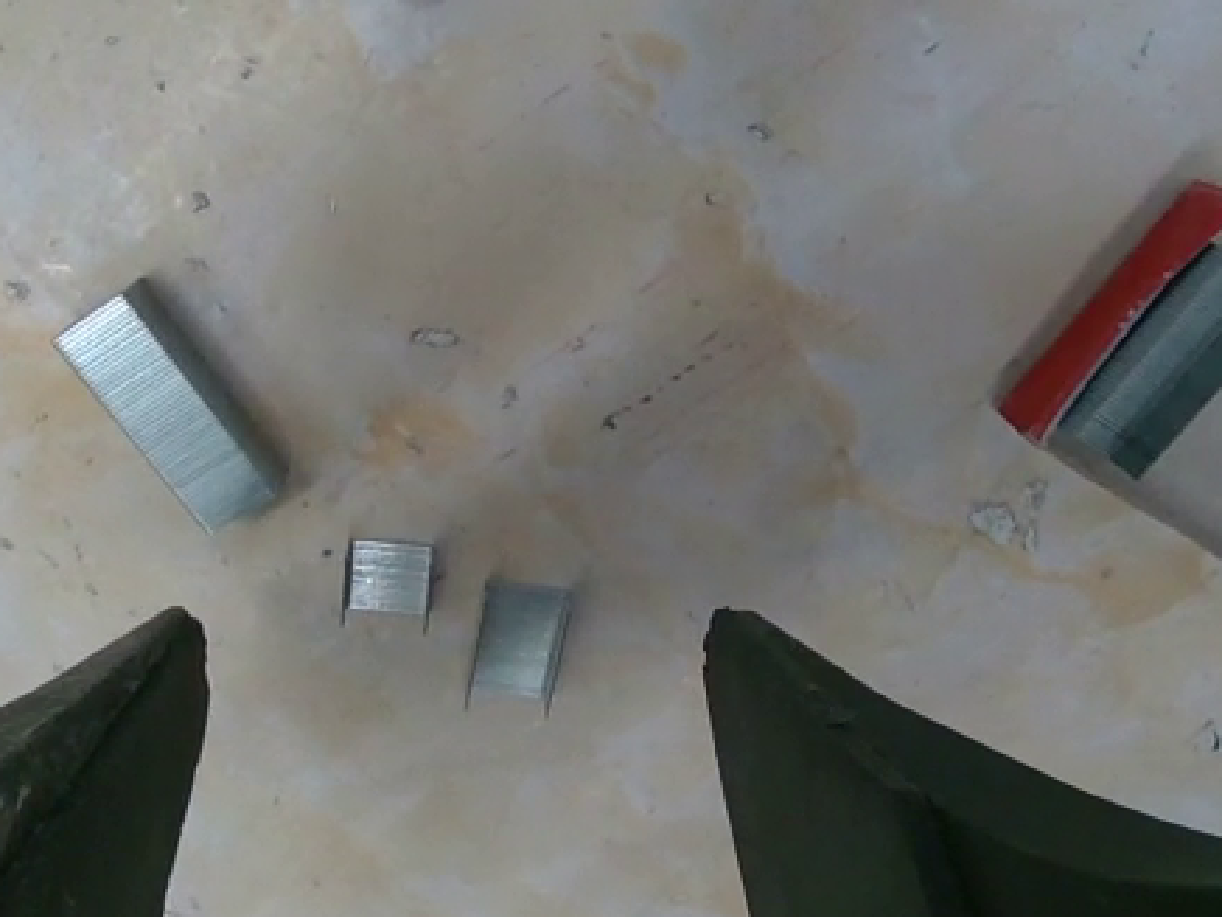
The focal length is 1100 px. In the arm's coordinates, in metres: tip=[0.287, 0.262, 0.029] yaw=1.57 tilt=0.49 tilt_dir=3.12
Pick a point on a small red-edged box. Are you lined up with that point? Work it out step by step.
Small red-edged box: pixel (1214, 385)
Spot straight below the gripper: (463, 575)
Offset right in the picture: about 0.099 m
Offset up in the picture: about 0.034 m
Picture right, in the arm's axes = (cos(yaw), sin(yaw)) = (cos(1.57), sin(1.57)) = (0.001, 1.000)
Picture up, in the arm's axes = (-sin(yaw), cos(yaw)) = (-1.000, 0.001)
Move = offset right * picture right + offset up * picture up = 0.099 * (0.001, 1.000) + 0.034 * (-1.000, 0.001) = (-0.034, 0.099) m
Goal = tip + move = (0.287, 0.262) + (-0.034, 0.099) = (0.253, 0.361) m
Distance to move = sqrt((-0.034)^2 + 0.099^2) = 0.105 m
Lined up (within 0.02 m)? 0.105 >= 0.02, so no
